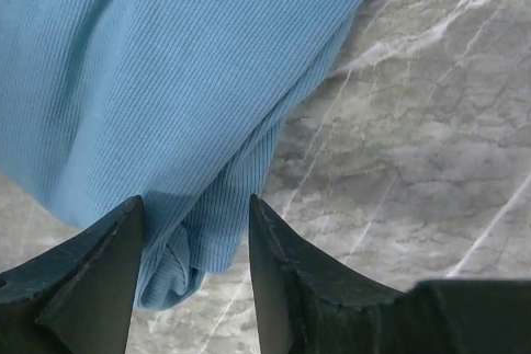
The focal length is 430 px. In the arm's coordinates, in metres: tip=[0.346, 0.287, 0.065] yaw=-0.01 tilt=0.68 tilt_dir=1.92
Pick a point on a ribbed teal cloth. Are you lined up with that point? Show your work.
Ribbed teal cloth: at (119, 47)
Going straight down, the gripper lands at: (203, 198)
Offset right in the image ~ -0.033 m
Offset up in the image ~ 0.054 m
Image right, in the arm's axes = (cos(yaw), sin(yaw)) = (cos(-0.01), sin(-0.01)) = (1.000, -0.010)
Image up, in the arm's axes = (-sin(yaw), cos(yaw)) = (0.010, 1.000)
Move = offset right * image right + offset up * image up = -0.033 * (1.000, -0.010) + 0.054 * (0.010, 1.000) = (-0.032, 0.054) m
Target = tip + move = (0.346, 0.287) + (-0.032, 0.054) = (0.314, 0.341) m
Length of the move = sqrt((-0.032)**2 + 0.054**2) = 0.063 m
Lined up (within 0.02 m)? 0.063 >= 0.02, so no
